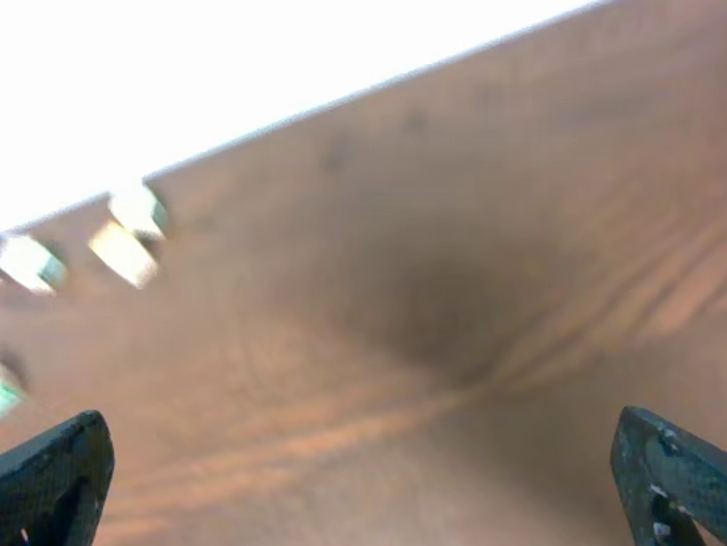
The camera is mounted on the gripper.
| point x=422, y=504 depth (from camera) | 13 inches |
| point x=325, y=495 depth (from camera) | 14 inches |
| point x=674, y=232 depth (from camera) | 16 inches |
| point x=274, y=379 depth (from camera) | 15 inches |
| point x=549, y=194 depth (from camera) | 17 inches |
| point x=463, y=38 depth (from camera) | 21 inches |
